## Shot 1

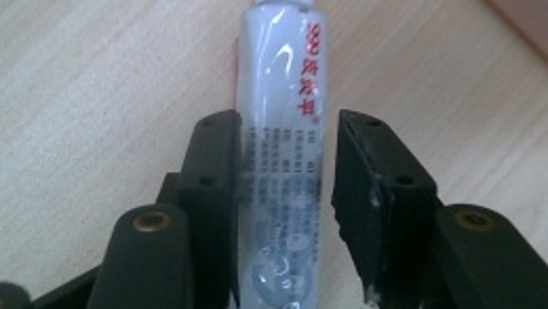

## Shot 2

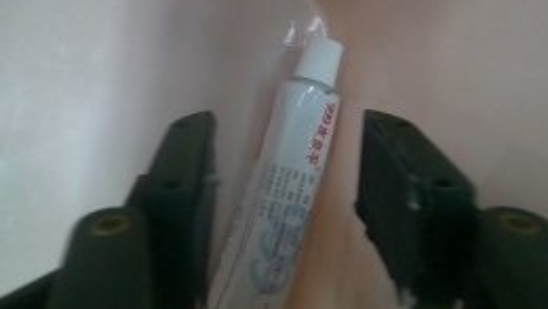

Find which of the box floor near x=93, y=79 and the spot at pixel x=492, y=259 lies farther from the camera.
box floor near x=93, y=79
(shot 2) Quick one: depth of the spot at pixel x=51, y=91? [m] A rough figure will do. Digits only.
0.14
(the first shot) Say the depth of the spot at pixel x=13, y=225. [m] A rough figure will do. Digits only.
0.11
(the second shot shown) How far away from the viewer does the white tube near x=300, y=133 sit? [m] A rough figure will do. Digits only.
0.15
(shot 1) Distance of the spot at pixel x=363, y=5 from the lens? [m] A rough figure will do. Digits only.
0.13
